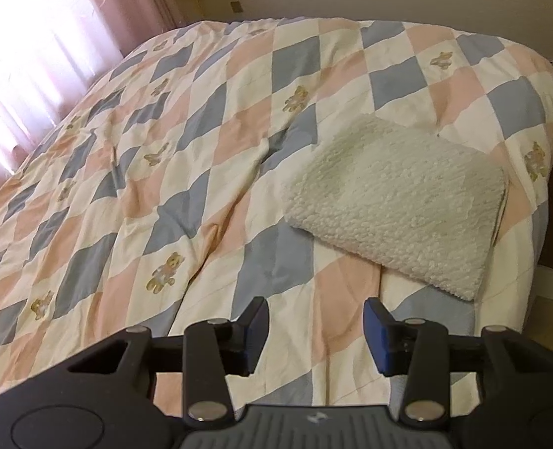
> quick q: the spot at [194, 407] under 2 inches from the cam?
no
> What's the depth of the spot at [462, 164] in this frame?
roughly 18.8 inches
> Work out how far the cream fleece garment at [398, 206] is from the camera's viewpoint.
roughly 18.0 inches
